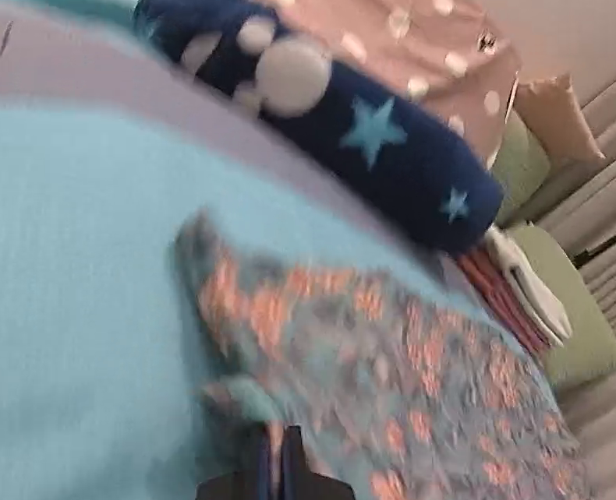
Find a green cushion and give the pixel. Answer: <575, 305>
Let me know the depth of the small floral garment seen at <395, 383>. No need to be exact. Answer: 22 cm
